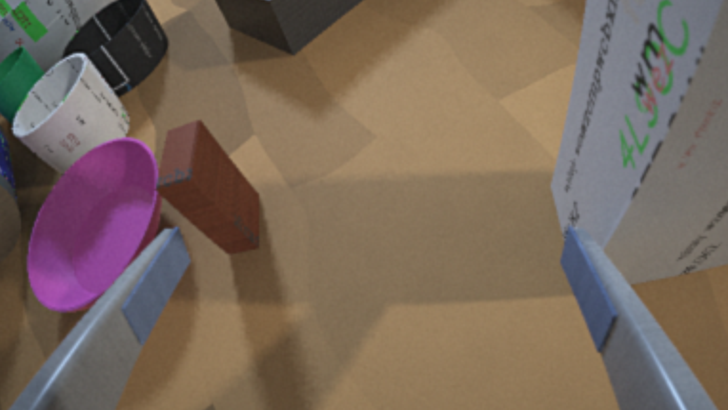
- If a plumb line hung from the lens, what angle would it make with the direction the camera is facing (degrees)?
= 33
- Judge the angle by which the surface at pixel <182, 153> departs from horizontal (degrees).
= 1
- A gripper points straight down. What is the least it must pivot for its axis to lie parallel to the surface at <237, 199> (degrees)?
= 0
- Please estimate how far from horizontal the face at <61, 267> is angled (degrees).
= 46
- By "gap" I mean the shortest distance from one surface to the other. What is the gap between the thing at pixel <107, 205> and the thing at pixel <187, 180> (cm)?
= 2.2
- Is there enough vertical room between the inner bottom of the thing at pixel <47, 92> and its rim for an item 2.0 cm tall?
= Yes
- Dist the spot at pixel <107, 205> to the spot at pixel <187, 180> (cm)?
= 10.7
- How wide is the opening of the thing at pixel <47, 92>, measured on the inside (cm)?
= 5.7
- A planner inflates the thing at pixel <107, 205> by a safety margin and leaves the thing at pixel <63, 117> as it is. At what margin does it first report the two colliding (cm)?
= 1.5
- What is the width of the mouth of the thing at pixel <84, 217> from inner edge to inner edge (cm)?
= 8.6
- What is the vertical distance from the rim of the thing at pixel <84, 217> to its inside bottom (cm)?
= 1.9
